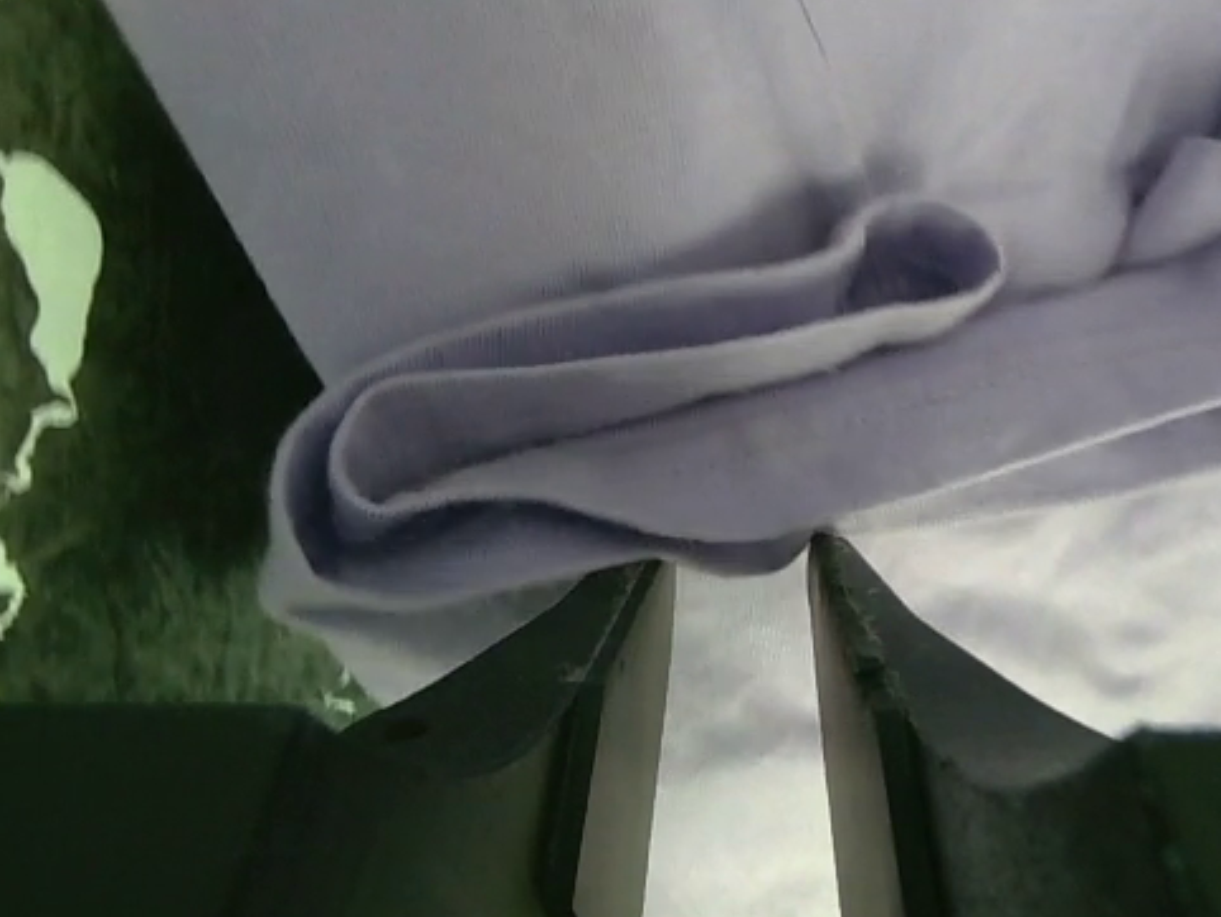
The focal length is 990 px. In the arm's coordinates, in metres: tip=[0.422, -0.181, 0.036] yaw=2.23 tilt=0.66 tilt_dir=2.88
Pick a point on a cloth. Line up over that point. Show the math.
Cloth: pixel (1034, 201)
Going straight down, the gripper lands at: (741, 555)
Offset right in the picture ≈ 0.058 m
Offset up in the picture ≈ 0.047 m
Picture right, in the arm's axes = (cos(yaw), sin(yaw)) = (cos(2.23), sin(2.23)) = (-0.612, 0.790)
Picture up, in the arm's axes = (-sin(yaw), cos(yaw)) = (-0.790, -0.612)
Move = offset right · picture right + offset up · picture up = 0.058 · (-0.612, 0.790) + 0.047 · (-0.790, -0.612) = (-0.073, 0.017) m
Goal = tip + move = (0.422, -0.181) + (-0.073, 0.017) = (0.349, -0.164) m
Distance to move = √((-0.073)² + 0.017²) = 0.075 m
Already lined up (within 0.02 m)? 0.075 ≥ 0.02, so no
